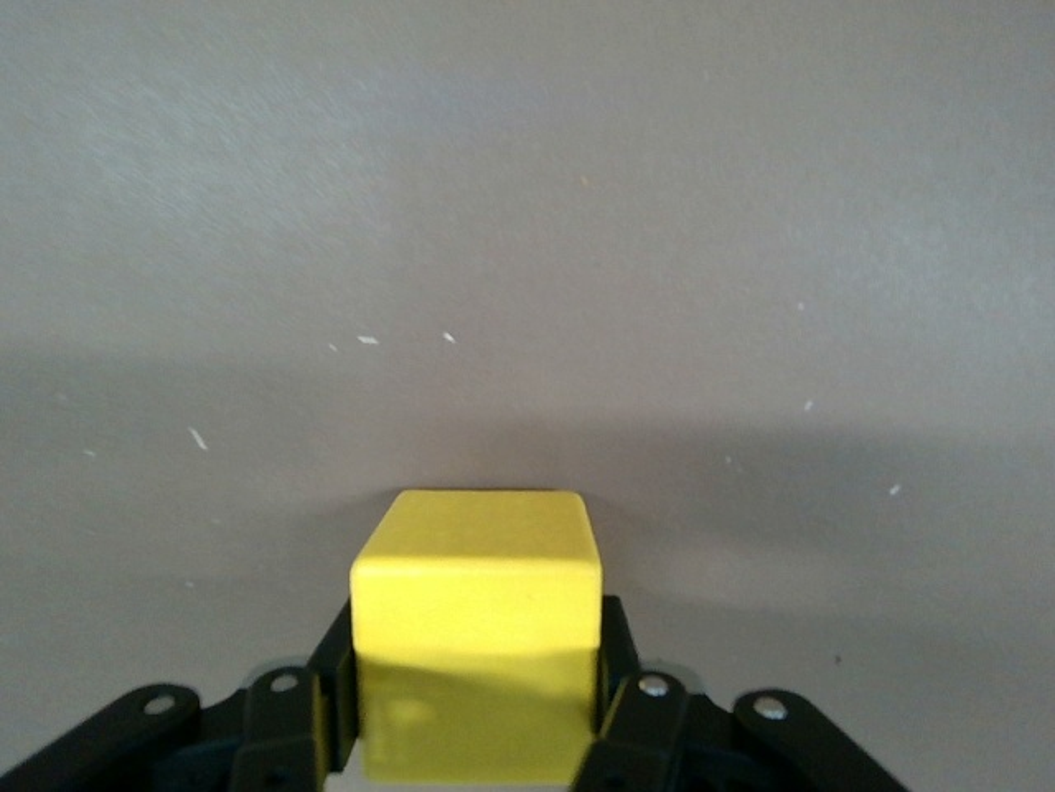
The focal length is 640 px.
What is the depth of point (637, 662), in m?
0.125
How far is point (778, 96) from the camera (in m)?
0.161
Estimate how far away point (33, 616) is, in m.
0.178
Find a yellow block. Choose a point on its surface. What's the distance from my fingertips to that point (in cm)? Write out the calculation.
Where the fingertips would meet: at (489, 631), depth ≈ 16.4 cm
Yellow block: at (473, 584), depth ≈ 12.6 cm
Forward = object depth - fingertip depth = 12.6 - 16.4 = -3.8 cm
Right of the fingertips ≈ -0.1 cm
Down from the fingertips ≈ -2.3 cm
Distance = sqrt(forward^2 + right^2 + down^2) = sqrt((-3.8)^2 + (-0.1)^2 + (-2.3)^2) = 4.4 cm
